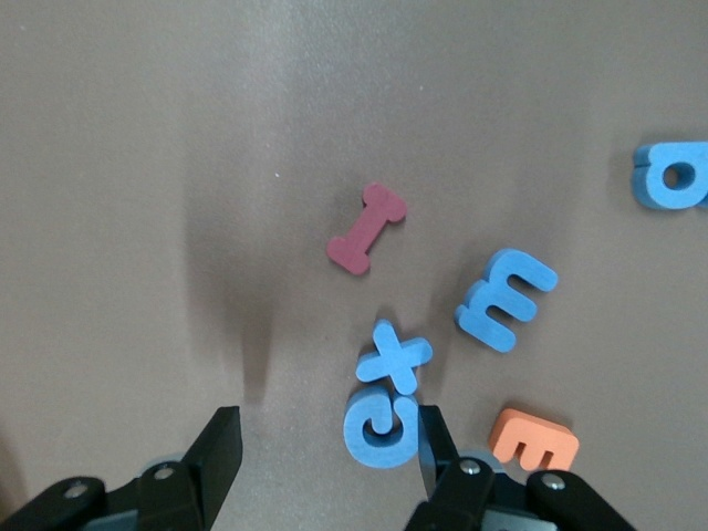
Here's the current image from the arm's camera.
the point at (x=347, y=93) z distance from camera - 15.5 cm
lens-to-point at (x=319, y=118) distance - 15.7 cm
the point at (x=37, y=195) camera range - 16.0 cm
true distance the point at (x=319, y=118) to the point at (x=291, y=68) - 2.0 cm
